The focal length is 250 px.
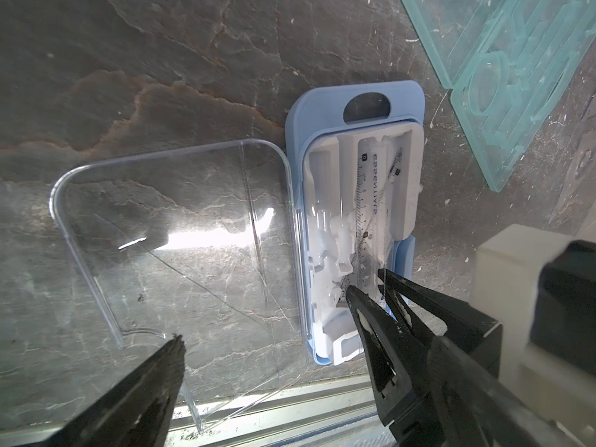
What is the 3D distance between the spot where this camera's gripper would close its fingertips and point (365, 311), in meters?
0.078

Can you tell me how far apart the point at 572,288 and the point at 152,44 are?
171mm

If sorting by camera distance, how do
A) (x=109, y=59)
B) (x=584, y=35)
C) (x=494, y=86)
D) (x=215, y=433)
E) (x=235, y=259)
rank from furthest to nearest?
(x=584, y=35) > (x=494, y=86) > (x=215, y=433) > (x=235, y=259) > (x=109, y=59)

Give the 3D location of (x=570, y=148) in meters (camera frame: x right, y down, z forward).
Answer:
(0.411, -0.106, 0.357)

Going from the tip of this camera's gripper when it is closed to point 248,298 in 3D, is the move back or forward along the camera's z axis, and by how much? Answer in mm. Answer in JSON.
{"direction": "forward", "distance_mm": 72}

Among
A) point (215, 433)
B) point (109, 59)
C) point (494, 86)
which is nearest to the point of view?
point (109, 59)

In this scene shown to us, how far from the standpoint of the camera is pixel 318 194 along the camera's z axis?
15.0 centimetres

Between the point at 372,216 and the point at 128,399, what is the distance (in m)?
0.151

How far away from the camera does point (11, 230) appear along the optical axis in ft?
0.340

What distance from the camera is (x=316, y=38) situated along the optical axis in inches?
5.17

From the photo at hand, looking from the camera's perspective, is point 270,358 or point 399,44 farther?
point 270,358

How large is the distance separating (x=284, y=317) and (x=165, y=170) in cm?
12.5

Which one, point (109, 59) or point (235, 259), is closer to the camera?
point (109, 59)

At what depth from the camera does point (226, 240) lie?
14.7 cm

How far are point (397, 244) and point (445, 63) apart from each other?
133mm

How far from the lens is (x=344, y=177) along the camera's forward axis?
0.152 m

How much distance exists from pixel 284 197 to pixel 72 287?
4.34 inches

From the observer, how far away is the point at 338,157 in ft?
0.472

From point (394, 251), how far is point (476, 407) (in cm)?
14.1

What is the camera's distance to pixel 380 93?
147 millimetres

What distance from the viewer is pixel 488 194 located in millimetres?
279

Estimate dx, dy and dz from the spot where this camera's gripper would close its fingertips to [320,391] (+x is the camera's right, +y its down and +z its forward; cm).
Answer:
(1.8, 10.5, 15.0)

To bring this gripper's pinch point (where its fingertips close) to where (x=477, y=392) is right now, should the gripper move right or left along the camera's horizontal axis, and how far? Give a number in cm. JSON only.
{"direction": "right", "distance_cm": 4.4}

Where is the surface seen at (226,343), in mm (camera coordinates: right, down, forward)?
(-48, 75, 173)

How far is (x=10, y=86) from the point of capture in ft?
0.294

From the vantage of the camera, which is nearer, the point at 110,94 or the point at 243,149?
the point at 110,94

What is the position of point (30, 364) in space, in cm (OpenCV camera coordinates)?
(-12.4, 6.1, 12.3)
